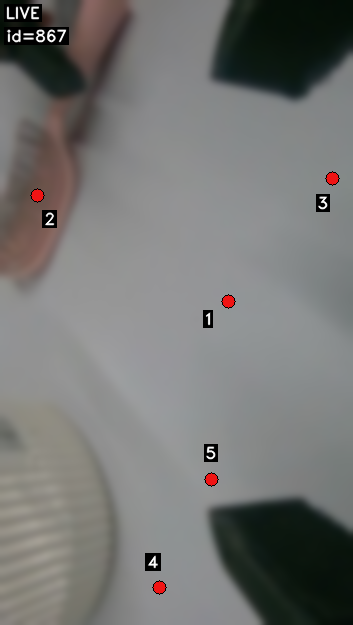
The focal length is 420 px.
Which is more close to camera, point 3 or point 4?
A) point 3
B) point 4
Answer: A
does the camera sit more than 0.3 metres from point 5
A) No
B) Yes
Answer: A
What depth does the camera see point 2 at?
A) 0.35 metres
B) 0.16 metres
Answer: A
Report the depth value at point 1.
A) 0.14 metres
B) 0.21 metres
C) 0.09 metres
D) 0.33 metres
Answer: B
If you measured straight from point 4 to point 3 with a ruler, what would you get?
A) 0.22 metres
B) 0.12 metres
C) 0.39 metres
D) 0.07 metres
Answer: A
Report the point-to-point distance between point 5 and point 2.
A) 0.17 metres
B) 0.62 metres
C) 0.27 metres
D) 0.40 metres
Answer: C
